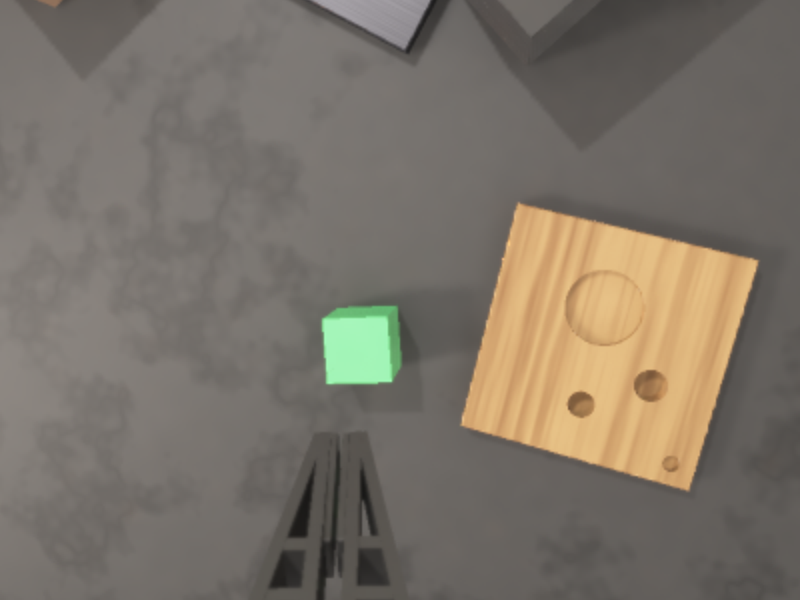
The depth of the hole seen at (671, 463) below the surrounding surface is 3 mm.
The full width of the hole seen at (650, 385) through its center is 12 mm.
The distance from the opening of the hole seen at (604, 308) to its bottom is 3 mm.
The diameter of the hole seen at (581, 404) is 10 mm.
